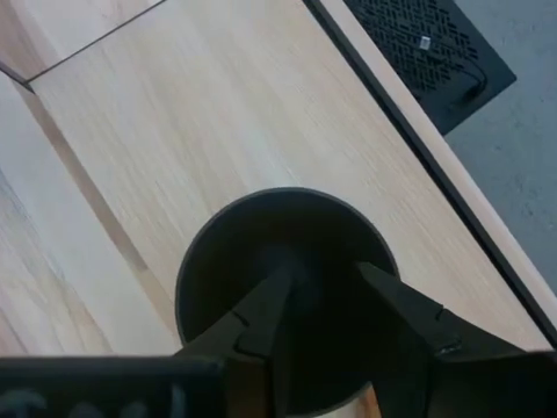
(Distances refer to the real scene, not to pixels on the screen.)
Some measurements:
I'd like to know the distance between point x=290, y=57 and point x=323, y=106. Around 4.5 cm.
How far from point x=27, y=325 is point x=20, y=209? Around 9.2 cm.
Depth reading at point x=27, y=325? Around 29.4 cm.
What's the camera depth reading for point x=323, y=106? Around 28.0 cm.
